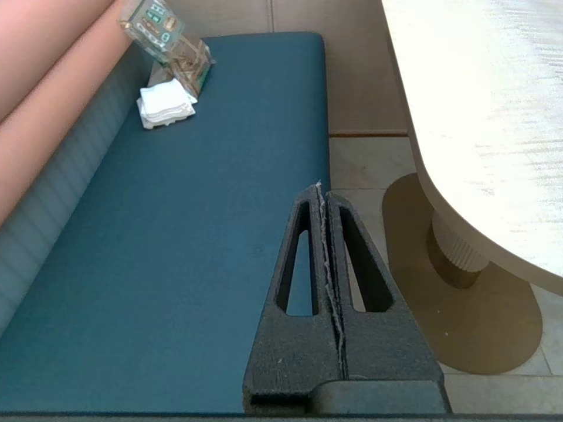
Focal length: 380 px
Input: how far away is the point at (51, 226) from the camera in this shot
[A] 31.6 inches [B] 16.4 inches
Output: A
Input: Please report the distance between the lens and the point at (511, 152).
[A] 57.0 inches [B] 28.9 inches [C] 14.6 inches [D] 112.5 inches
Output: C
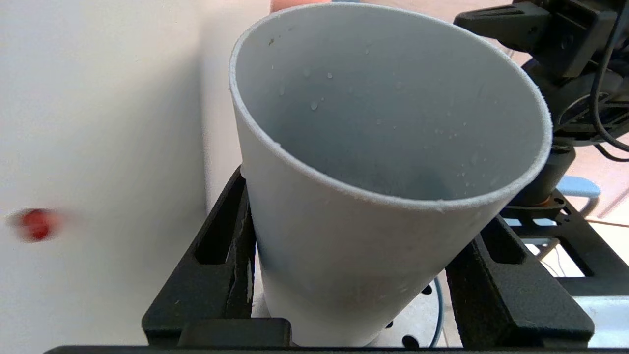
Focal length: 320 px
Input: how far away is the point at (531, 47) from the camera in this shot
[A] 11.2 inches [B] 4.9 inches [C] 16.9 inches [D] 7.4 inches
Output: A
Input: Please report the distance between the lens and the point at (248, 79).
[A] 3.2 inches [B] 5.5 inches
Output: A
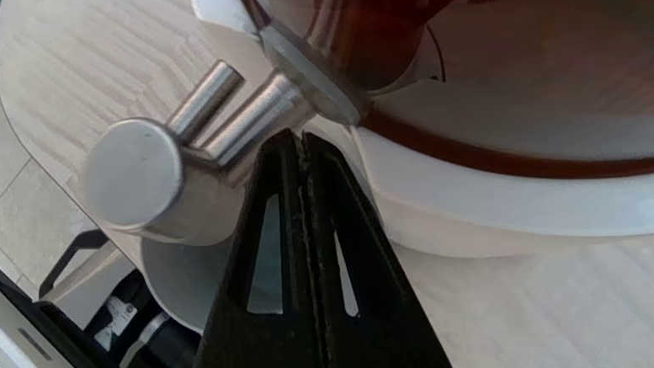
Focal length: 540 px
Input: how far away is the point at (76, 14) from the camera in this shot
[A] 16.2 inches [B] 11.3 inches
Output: A
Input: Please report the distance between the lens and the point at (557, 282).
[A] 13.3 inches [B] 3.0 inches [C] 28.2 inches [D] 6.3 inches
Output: A
